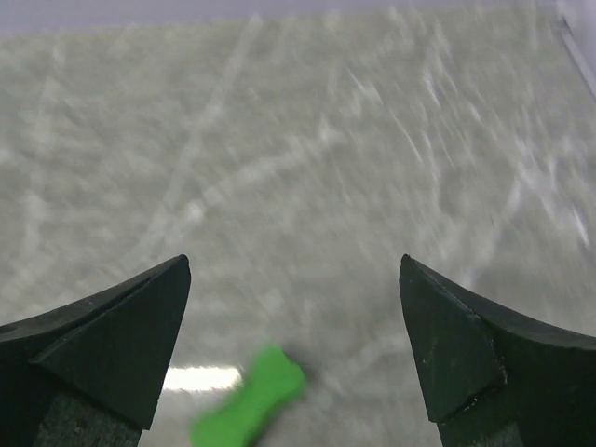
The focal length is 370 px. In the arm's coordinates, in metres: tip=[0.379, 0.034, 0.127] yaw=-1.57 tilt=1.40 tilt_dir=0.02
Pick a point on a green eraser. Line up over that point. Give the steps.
Green eraser: at (274, 382)
Going straight down, the gripper lands at: (312, 335)
Offset right in the image ≈ -0.022 m
Offset up in the image ≈ -0.032 m
Image right, in the arm's axes = (cos(yaw), sin(yaw)) = (cos(-1.57), sin(-1.57)) = (0.001, -1.000)
Image up, in the arm's axes = (-sin(yaw), cos(yaw)) = (1.000, 0.001)
Move = offset right × image right + offset up × image up = -0.022 × (0.001, -1.000) + (-0.032) × (1.000, 0.001) = (-0.032, 0.022) m
New position = tip + move = (0.379, 0.034) + (-0.032, 0.022) = (0.347, 0.056) m
Distance to move = √((-0.032)² + 0.022²) = 0.039 m
Lined up to begin with (within 0.02 m)? 0.039 ≥ 0.02, so no
